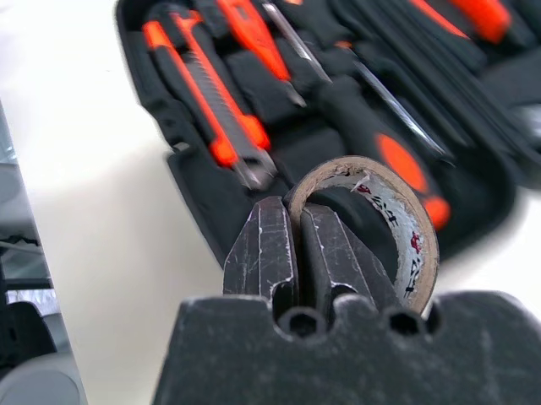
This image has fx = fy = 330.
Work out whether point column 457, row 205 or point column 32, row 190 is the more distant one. point column 32, row 190
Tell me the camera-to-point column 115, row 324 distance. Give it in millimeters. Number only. 164
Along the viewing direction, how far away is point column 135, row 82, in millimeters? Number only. 187
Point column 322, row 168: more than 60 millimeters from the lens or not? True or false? True
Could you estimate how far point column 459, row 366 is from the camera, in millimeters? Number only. 47
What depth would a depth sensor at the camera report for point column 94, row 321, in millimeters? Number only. 166
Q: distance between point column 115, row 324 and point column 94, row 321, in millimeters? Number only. 12
